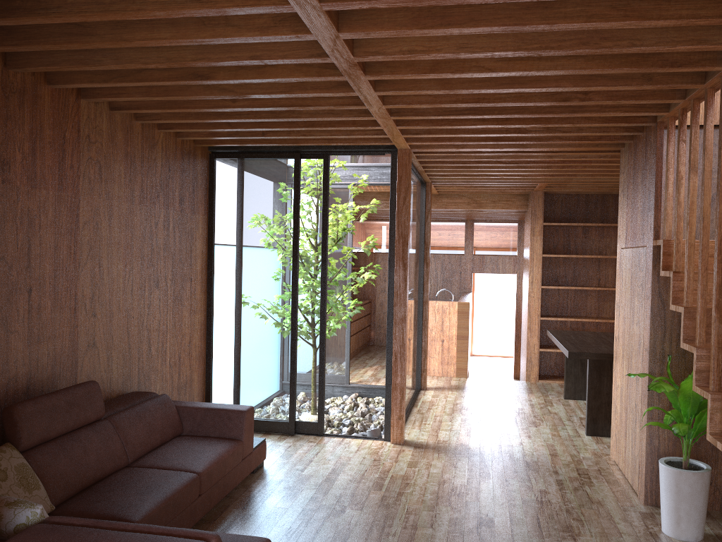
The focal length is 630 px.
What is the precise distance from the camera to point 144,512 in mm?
2768

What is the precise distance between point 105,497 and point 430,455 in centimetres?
243

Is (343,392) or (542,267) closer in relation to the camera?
(343,392)

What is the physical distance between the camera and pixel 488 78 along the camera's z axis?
3095mm

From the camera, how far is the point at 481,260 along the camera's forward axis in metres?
10.1

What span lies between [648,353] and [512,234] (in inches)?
253

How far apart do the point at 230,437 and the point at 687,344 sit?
105 inches

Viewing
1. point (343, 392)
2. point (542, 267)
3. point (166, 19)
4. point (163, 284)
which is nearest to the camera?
point (166, 19)

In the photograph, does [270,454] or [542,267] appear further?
[542,267]

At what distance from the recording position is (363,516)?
3497mm

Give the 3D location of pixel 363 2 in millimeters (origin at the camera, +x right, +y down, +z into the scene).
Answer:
(-26, -902, 2074)

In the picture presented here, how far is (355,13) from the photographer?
2.35 meters

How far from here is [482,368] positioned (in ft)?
35.8

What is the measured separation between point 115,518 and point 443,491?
6.55 ft

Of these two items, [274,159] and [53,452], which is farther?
[274,159]

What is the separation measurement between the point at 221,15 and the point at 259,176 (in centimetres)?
265

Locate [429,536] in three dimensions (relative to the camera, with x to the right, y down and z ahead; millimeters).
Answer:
(307, 1368, 3275)

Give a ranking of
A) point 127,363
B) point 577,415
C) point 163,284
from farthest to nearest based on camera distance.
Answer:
point 577,415 → point 163,284 → point 127,363

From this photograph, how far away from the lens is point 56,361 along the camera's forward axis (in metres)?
3.33

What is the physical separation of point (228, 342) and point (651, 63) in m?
3.72

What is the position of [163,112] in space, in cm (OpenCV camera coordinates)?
(-133, -103, 400)

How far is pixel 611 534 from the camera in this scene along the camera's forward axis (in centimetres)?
334

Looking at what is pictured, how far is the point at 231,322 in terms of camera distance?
16.8ft
